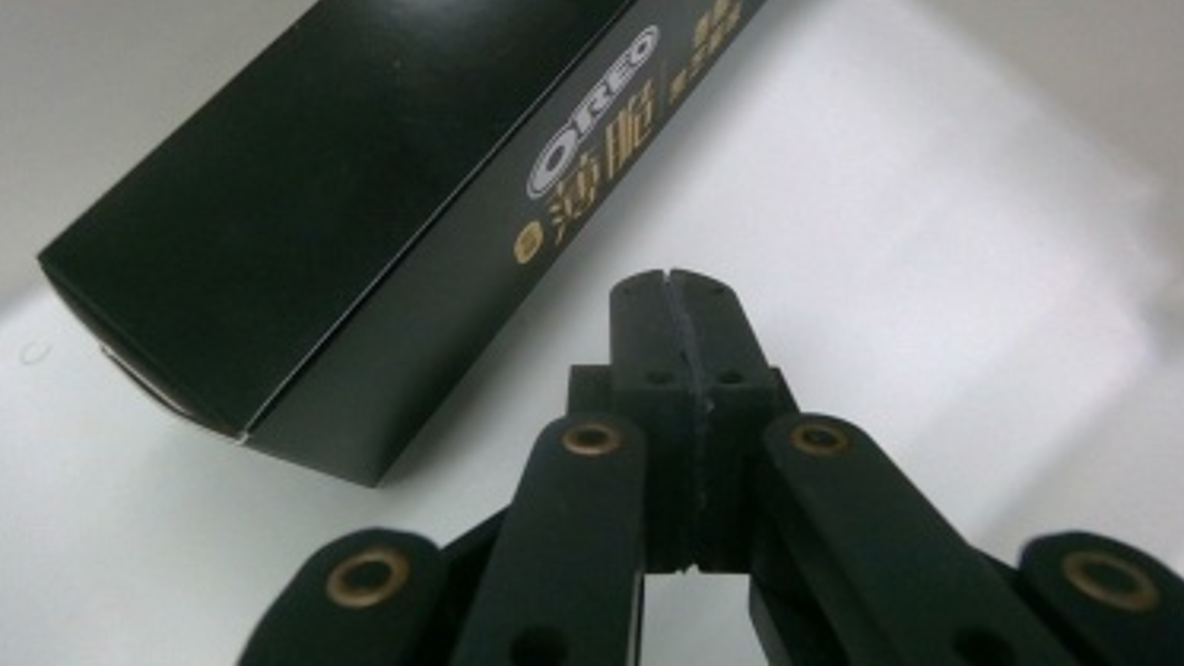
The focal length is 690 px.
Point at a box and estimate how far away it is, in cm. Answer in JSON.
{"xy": [388, 176], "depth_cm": 11.0}
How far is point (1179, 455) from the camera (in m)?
0.14
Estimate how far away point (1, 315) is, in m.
0.16
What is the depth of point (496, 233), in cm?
12.7
